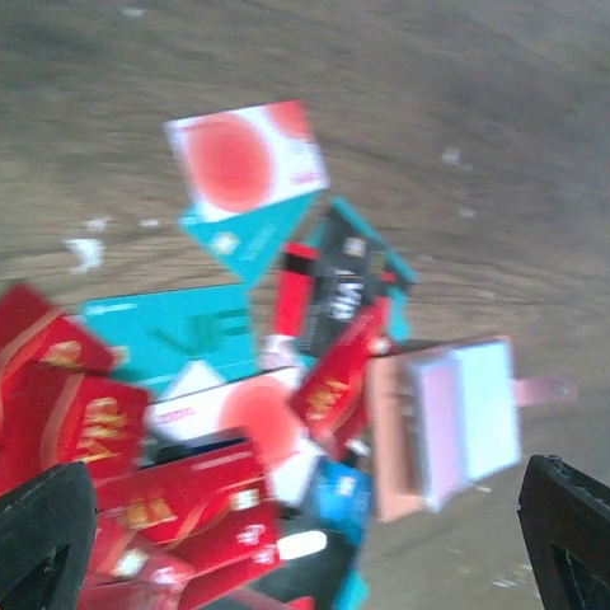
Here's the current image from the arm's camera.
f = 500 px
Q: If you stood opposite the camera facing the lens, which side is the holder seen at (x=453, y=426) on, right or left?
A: left
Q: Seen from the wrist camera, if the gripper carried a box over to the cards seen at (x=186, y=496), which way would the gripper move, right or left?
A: left
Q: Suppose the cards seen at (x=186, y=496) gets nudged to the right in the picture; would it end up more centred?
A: yes
